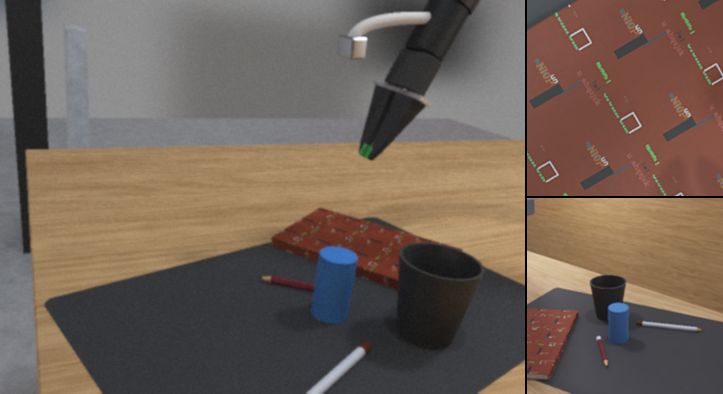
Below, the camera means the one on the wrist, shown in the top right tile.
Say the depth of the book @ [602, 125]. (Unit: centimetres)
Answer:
The camera is 23.7cm from the book @ [602, 125].
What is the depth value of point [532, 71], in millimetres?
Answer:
Depth: 234mm.
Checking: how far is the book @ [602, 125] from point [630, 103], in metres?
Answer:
Roughly 0.019m in a straight line.
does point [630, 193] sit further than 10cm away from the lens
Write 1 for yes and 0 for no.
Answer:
1
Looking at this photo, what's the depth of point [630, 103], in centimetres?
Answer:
It's about 23.6cm away.
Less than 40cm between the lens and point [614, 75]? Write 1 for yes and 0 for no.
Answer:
1
